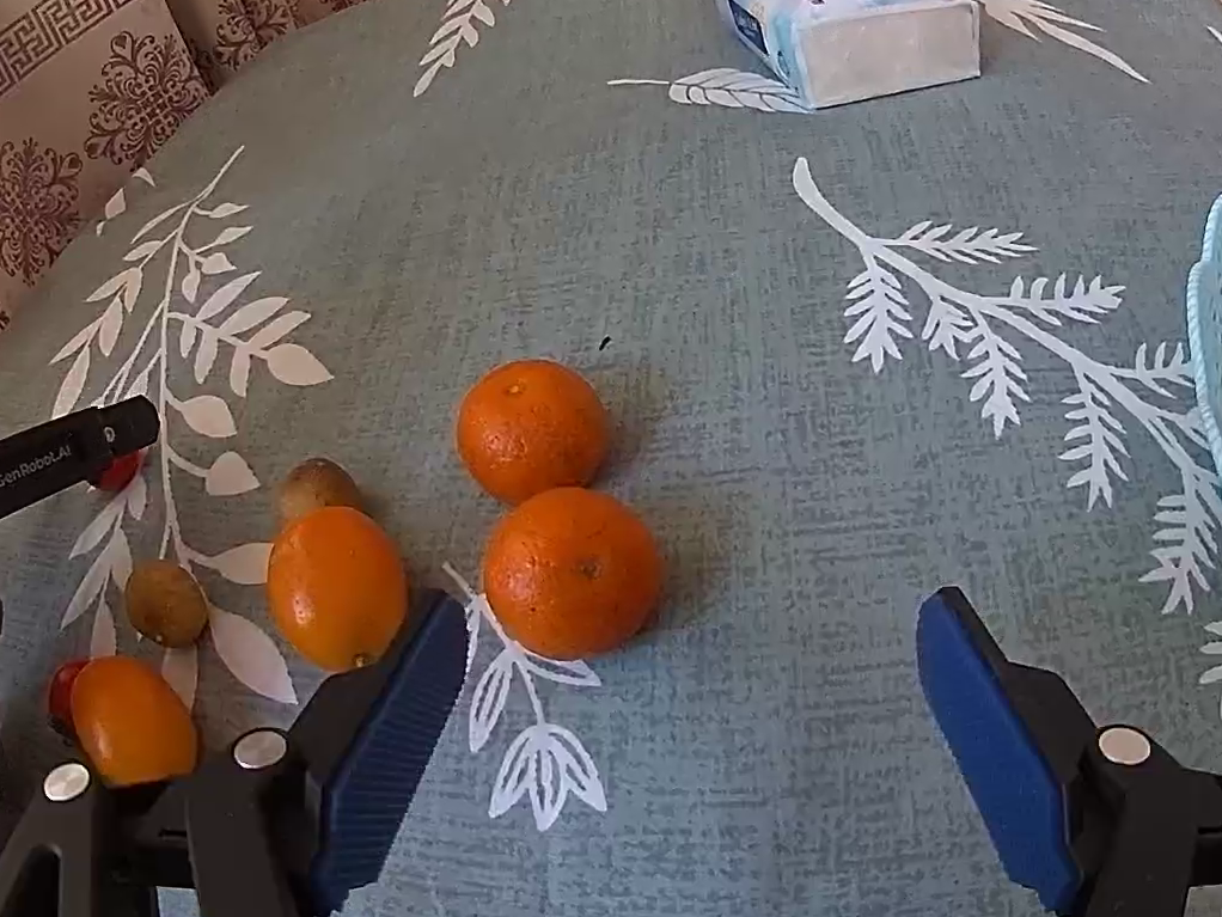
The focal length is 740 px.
(1) how wide is the orange at pixel x=570, y=568, more than 60 mm? Answer yes or no.
Solution: no
